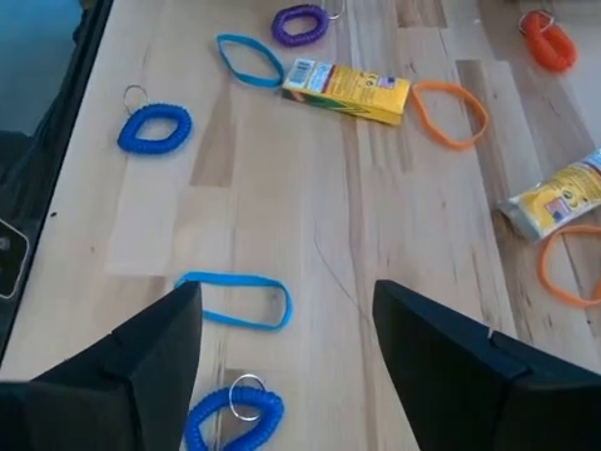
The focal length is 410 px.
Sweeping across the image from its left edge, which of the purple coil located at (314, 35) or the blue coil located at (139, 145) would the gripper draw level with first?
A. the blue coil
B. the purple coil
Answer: A.
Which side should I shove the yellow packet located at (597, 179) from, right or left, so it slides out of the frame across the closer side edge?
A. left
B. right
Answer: A.
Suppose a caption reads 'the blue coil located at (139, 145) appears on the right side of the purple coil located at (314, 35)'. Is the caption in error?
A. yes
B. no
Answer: A.
